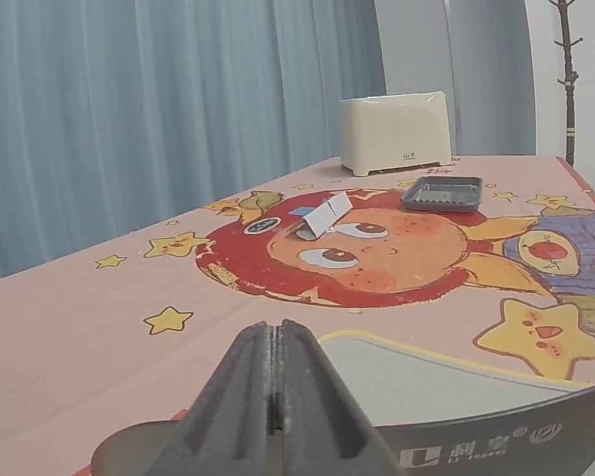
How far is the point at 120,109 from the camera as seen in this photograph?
34.68 inches

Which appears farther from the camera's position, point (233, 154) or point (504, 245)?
point (233, 154)

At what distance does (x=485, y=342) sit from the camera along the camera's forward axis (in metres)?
0.203

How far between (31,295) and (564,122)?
2.816m

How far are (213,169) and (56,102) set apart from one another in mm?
640

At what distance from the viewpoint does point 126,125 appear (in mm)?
910

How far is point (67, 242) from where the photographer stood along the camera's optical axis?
2.646 feet

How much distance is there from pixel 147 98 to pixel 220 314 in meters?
0.907

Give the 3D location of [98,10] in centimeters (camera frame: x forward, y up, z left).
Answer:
(72.9, 63.8, 58.1)

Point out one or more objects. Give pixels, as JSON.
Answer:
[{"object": "small dark tray", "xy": [443, 194]}, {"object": "blade", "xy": [487, 454]}]

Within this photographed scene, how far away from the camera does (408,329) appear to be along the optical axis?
22.8cm

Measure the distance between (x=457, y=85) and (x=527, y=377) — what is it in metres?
2.845

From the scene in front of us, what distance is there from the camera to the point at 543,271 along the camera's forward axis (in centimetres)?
26.2

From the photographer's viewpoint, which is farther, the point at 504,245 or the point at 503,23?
the point at 503,23

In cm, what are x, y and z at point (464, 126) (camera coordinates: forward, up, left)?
(253.0, 84.8, -138.6)

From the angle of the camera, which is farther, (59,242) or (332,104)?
(332,104)

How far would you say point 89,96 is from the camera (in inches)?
29.90

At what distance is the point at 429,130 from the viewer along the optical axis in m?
0.662
